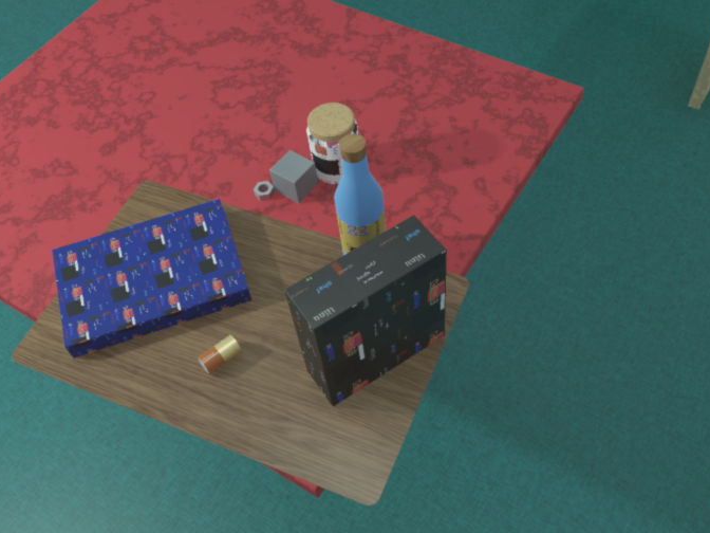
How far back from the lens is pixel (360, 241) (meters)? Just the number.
0.992

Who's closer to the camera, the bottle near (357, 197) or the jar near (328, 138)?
bottle

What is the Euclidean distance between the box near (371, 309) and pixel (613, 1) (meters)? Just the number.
2.212

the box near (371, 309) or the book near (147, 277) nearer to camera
box

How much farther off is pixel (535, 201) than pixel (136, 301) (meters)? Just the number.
1.149

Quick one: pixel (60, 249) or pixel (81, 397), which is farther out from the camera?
pixel (81, 397)

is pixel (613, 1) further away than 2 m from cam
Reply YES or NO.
YES

